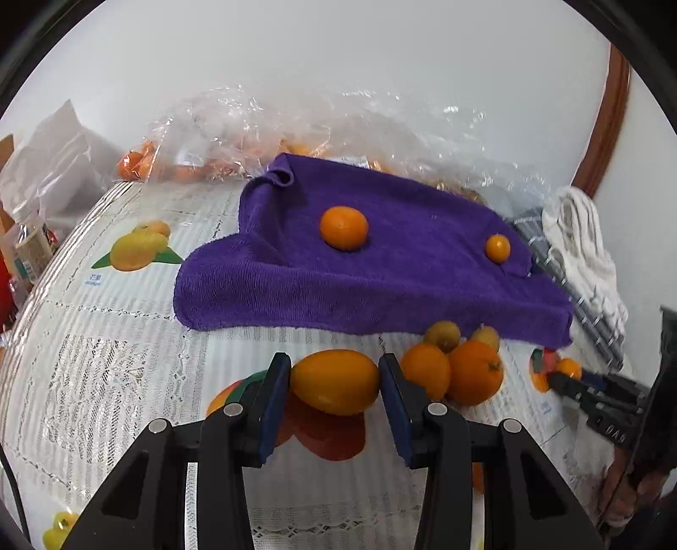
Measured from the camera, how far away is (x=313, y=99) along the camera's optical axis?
309 millimetres

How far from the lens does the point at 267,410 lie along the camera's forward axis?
75mm

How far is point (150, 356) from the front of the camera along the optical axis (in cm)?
11.9

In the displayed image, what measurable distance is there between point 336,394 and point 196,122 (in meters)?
0.315

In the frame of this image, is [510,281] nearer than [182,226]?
No

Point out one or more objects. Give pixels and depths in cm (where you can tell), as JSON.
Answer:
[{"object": "purple towel", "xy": [402, 275]}, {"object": "oval orange fruit", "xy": [334, 381], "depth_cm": 10.5}]

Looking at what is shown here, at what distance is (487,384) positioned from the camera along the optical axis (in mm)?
126

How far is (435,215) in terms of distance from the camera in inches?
12.57

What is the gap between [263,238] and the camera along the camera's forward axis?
0.164m

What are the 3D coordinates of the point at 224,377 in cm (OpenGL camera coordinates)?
(-5.9, -4.5, -12.6)

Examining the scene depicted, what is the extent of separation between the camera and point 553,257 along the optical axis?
0.990 ft

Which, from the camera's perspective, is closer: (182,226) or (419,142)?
(182,226)

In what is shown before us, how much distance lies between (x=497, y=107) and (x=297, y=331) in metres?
0.524

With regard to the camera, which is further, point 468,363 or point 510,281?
point 510,281

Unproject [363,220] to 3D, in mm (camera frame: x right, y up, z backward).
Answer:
(24, 61, -211)

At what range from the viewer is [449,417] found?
69mm

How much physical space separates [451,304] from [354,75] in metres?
0.367

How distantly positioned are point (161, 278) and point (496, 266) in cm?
33.9
